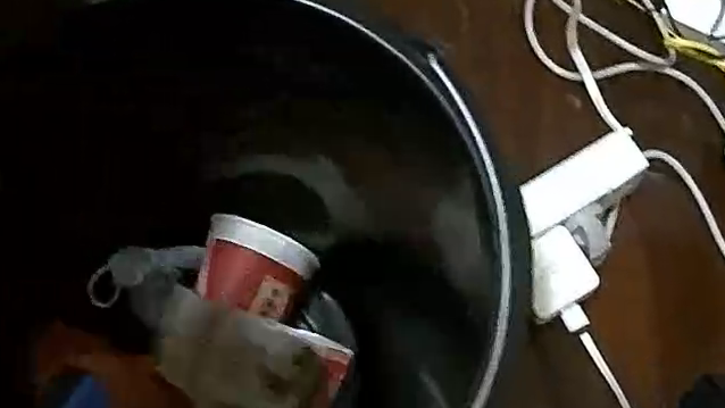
- How wide is the red cup at <253, 271> from the gripper's point of view? Tell me briefly.
- I'd estimate 62 mm.
